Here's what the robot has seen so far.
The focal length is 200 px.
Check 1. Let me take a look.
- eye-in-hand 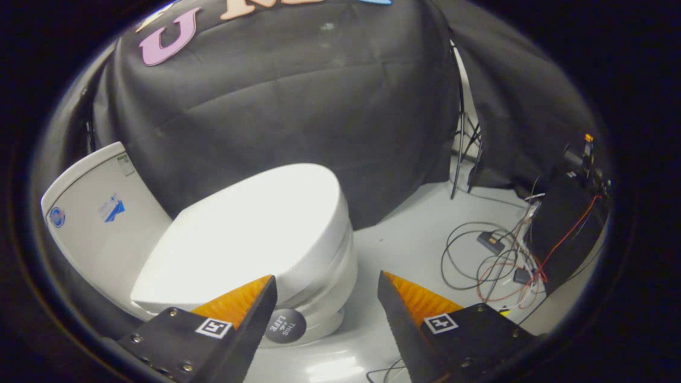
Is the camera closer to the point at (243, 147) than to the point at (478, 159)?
Yes

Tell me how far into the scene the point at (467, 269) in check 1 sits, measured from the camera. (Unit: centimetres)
46.0

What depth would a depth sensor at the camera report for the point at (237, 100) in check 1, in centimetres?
49.5

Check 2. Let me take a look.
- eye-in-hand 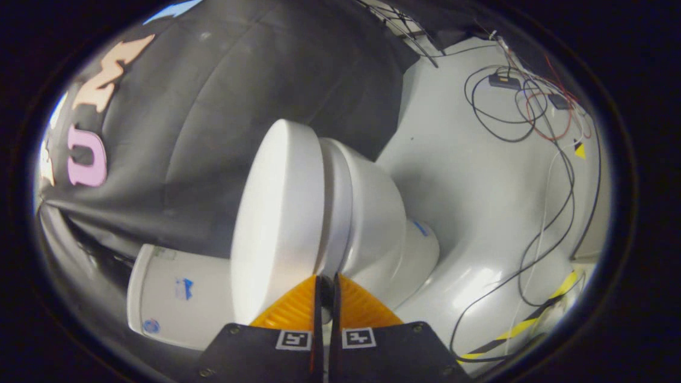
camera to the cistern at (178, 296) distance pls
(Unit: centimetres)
26.2

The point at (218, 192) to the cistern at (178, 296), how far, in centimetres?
44.0

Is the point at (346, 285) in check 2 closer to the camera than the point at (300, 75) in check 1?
Yes

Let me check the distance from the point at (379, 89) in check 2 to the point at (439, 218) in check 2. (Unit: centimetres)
54.5

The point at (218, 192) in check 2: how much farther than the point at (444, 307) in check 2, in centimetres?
30.5

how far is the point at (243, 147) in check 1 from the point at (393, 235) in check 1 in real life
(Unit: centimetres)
63.4

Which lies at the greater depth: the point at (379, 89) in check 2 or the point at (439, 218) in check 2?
point at (379, 89) in check 2

